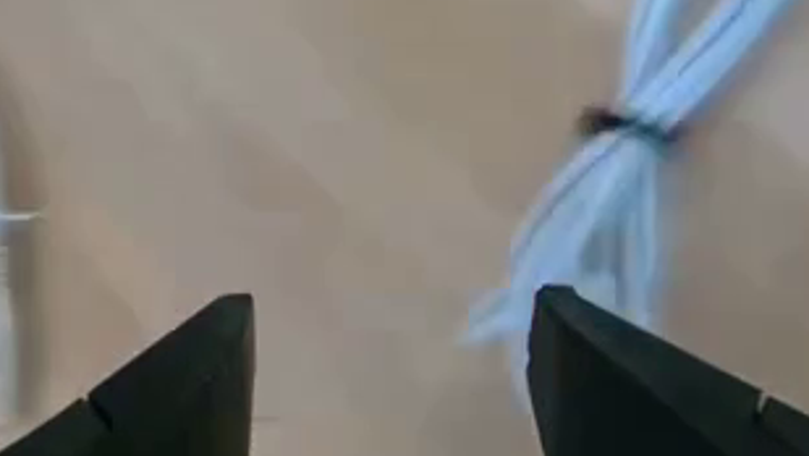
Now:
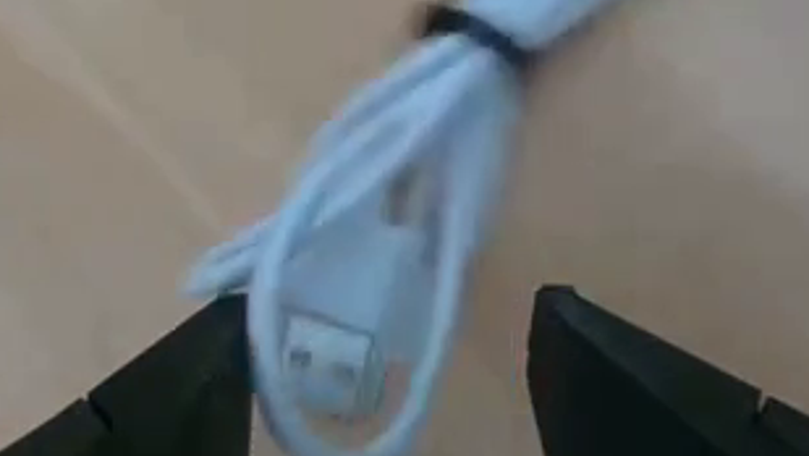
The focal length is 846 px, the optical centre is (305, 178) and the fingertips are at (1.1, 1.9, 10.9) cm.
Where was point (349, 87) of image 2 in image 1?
[541, 178]
